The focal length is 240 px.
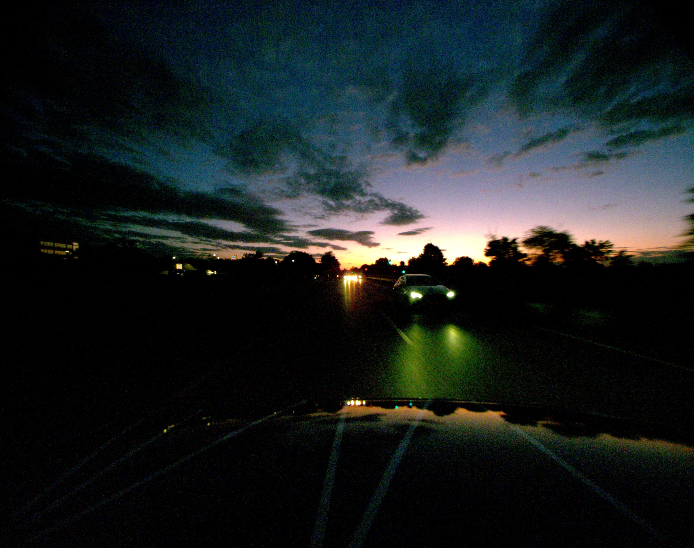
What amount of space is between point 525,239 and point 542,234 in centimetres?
159

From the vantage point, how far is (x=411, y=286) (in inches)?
464

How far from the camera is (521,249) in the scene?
104 feet

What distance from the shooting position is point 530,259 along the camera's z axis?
2804cm

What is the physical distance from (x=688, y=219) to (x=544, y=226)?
464 inches

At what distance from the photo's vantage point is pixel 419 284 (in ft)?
42.9

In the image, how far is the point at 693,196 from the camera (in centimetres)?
1420

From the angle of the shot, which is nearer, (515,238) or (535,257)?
(535,257)

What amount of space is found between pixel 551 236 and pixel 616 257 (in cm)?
7381

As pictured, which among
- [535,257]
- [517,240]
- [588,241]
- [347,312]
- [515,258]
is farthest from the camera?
[588,241]

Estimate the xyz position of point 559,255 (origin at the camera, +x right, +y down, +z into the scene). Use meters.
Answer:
(22.16, -2.18, 25.53)

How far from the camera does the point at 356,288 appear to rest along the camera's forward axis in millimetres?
27575

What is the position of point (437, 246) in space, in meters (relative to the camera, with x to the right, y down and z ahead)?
(28.99, -9.97, 79.57)

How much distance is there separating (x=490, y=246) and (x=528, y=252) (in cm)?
466

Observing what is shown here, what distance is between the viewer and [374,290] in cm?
2306

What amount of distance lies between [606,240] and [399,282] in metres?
97.1

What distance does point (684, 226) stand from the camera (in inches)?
591

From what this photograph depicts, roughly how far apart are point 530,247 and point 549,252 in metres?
1.81

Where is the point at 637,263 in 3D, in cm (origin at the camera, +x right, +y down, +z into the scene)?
(8111, -369, 6836)

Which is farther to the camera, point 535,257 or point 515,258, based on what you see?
point 515,258

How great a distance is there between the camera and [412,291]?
1103 centimetres

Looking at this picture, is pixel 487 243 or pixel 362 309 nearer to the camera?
pixel 362 309

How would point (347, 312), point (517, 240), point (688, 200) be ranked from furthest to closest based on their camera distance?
point (517, 240) → point (688, 200) → point (347, 312)
